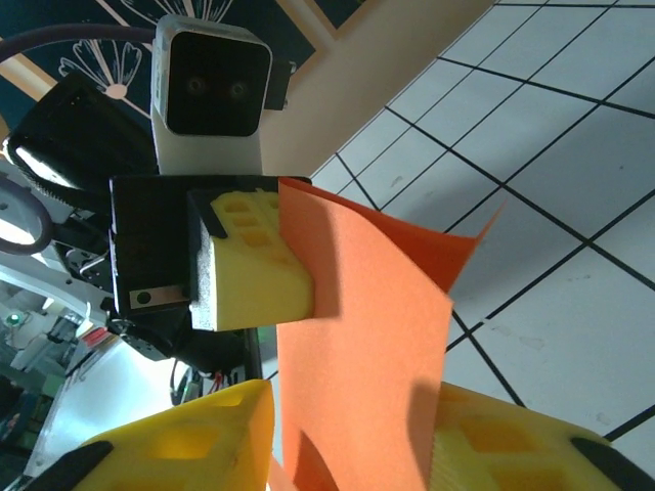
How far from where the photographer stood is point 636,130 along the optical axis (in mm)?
293

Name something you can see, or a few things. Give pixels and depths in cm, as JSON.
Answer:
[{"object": "paper", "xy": [368, 338], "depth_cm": 9.9}]

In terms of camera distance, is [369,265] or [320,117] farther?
[320,117]

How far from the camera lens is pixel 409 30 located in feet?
2.080

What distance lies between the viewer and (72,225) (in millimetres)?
286

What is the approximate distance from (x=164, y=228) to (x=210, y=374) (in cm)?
32.0

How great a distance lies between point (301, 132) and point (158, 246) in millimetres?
540

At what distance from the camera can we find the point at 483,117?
1.393ft

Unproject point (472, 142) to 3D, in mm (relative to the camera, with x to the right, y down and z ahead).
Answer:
(149, -110, 413)

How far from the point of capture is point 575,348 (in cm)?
23.5

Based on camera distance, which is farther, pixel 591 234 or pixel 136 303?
pixel 591 234

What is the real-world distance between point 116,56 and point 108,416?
0.533 meters

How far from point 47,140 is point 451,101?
422mm

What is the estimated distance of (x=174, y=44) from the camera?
0.497 feet

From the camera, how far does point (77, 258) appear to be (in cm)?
29.8

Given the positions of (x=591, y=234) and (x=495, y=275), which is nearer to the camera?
(x=591, y=234)

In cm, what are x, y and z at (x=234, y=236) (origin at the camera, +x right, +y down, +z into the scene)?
(-3.2, -0.4, 13.9)

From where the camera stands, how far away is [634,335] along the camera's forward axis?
0.721 feet
